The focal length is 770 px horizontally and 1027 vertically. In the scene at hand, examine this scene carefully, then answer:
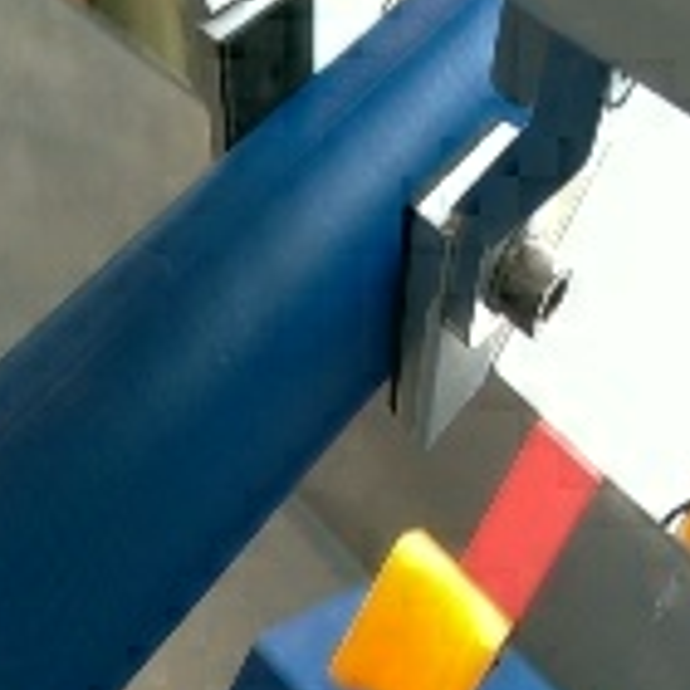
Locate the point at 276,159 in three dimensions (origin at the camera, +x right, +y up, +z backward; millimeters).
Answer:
(-11, 21, -120)

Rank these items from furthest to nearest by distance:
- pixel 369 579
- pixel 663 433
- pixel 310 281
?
pixel 663 433
pixel 369 579
pixel 310 281

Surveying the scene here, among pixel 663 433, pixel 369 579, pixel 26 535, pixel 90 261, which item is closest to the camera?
pixel 26 535

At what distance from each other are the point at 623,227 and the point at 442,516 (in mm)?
692

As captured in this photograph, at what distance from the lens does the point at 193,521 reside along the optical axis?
0.10 m

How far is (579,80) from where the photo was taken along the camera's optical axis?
0.343 feet

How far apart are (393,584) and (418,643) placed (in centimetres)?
2.3

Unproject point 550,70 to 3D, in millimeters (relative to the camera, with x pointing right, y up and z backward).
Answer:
(28, 28, -108)

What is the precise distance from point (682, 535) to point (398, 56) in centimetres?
49.9

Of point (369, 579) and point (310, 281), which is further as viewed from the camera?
point (369, 579)

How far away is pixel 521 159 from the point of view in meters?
0.11

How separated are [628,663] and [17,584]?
486 millimetres

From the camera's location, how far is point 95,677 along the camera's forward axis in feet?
0.32

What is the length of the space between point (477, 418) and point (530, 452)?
14.5 centimetres

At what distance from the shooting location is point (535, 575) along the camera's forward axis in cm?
41.3

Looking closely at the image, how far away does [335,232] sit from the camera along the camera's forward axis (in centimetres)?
11.6

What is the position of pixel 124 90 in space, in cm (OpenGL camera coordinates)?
(-15.4, 13.2, -54.1)

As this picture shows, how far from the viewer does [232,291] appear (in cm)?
10.8

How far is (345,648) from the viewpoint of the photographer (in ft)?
0.99

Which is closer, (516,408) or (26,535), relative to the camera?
(26,535)

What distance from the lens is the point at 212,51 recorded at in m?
0.14

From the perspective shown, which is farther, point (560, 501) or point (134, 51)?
point (134, 51)

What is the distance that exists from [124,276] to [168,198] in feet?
1.56
